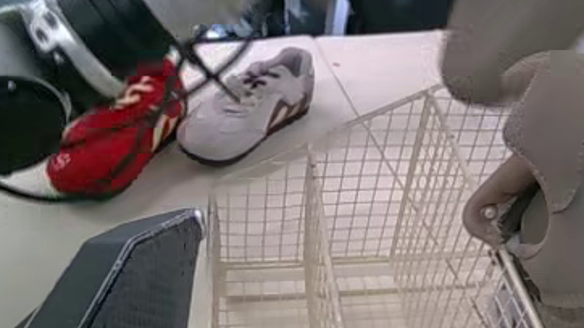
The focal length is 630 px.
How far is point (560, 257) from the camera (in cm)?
22.6
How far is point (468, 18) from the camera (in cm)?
31.4
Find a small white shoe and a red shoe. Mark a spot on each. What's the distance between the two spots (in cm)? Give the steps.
Small white shoe: at (225, 128), depth ≈ 57.7 cm
Red shoe: at (102, 165), depth ≈ 52.8 cm
Offset in the image plane ≈ 9.9 cm
Depth offset = 57.7 - 52.8 = 4.9 cm
Total distance = √(offset in the image plane² + depth offset²) = √(9.9² + 4.9²) = 11.0 cm
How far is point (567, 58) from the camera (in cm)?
21.2
